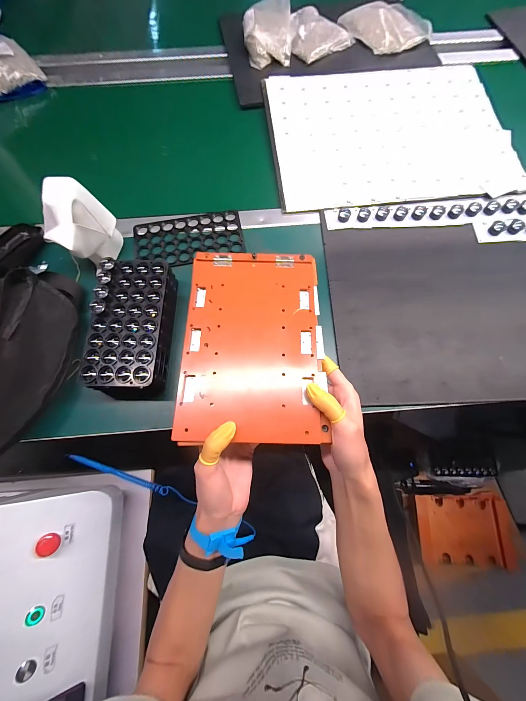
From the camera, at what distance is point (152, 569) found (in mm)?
509

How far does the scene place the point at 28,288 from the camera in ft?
1.350

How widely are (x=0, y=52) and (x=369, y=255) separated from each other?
947mm

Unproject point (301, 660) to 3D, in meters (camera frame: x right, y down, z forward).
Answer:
(0.042, 0.340, 0.292)

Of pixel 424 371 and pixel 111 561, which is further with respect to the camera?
pixel 111 561

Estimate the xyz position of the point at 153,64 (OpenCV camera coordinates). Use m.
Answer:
(-0.264, -0.689, 0.641)

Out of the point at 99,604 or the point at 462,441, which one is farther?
the point at 462,441

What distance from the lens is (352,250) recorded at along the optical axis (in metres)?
0.475

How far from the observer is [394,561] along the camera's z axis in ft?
1.140

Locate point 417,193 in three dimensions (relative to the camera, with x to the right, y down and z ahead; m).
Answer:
(0.296, -0.301, 0.510)

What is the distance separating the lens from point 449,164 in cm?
52.8

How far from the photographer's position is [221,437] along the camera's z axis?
27.3 cm

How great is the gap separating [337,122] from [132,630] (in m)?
1.055

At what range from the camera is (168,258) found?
47.0cm

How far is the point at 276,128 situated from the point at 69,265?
1.610 ft

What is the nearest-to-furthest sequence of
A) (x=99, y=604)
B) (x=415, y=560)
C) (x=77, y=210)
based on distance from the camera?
(x=77, y=210) → (x=99, y=604) → (x=415, y=560)

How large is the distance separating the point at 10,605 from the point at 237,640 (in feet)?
1.035

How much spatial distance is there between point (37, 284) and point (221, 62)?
0.686 metres

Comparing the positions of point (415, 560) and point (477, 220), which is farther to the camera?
point (415, 560)

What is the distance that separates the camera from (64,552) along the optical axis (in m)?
0.417

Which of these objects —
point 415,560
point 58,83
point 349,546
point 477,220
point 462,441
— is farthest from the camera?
point 462,441

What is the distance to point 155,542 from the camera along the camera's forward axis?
52.6cm
